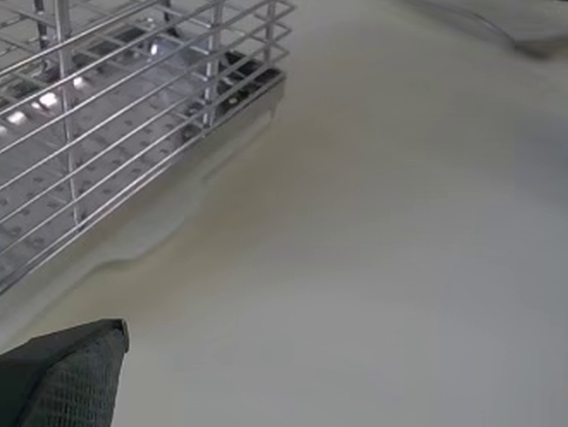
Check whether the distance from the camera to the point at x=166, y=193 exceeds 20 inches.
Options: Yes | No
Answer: No
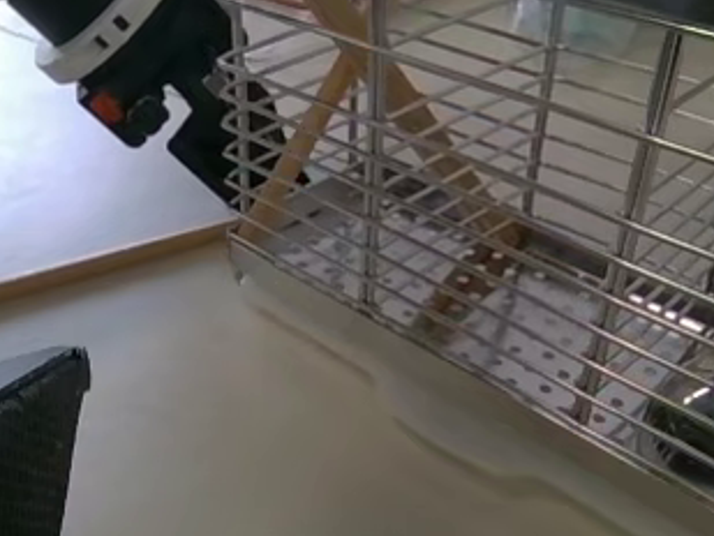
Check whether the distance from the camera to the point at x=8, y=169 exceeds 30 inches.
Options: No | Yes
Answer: No
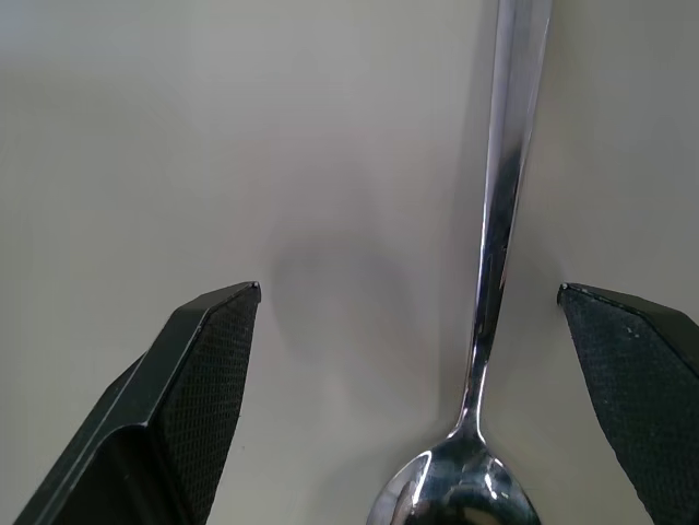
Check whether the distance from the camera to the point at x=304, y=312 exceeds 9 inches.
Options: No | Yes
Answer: No
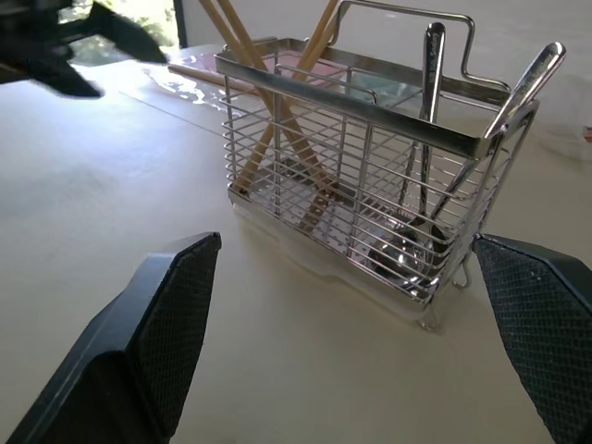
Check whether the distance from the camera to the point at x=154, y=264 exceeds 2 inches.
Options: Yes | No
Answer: Yes
